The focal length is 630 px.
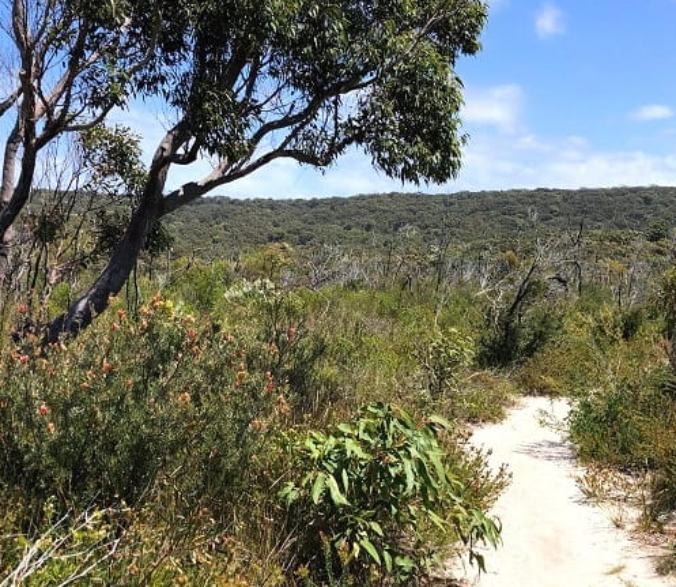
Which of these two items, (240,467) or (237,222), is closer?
(240,467)

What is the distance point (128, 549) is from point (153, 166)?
6.63 m

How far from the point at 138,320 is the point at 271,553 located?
1936 mm

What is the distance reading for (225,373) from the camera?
4166mm

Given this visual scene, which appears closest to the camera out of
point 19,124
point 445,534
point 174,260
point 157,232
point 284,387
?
point 445,534

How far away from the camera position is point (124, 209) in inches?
388

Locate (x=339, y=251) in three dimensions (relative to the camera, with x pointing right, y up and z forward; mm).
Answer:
(66, 1864, 28013)

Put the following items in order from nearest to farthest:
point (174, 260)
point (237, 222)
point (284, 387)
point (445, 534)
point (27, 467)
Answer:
1. point (27, 467)
2. point (445, 534)
3. point (284, 387)
4. point (174, 260)
5. point (237, 222)

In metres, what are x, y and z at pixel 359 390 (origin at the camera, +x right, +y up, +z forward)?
(0.24, -1.06, 6.98)

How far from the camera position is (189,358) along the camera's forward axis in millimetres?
4117

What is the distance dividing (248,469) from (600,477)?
367cm

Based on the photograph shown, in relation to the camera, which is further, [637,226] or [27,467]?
[637,226]

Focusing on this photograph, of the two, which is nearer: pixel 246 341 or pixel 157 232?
pixel 246 341

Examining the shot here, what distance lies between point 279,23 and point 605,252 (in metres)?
30.2

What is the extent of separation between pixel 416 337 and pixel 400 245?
29.9 m

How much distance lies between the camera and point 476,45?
9676mm

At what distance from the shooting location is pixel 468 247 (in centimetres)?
3786

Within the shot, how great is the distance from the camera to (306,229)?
5579 cm

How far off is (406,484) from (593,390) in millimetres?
4968

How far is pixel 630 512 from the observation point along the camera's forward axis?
199 inches

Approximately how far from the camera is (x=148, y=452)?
3.48 metres

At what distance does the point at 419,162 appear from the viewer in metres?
8.68

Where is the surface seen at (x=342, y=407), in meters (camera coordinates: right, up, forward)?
(0.04, -1.11, 6.19)
